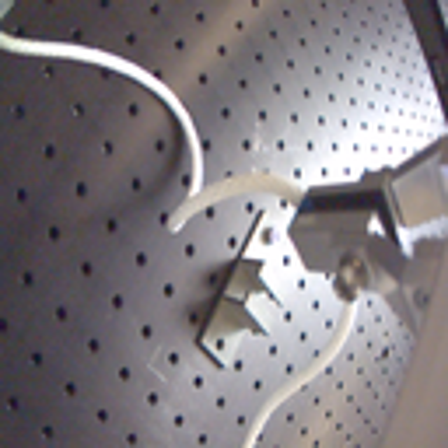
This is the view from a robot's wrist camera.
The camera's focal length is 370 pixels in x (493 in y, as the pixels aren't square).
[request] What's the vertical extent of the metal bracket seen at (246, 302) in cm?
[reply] 2.9 centimeters.
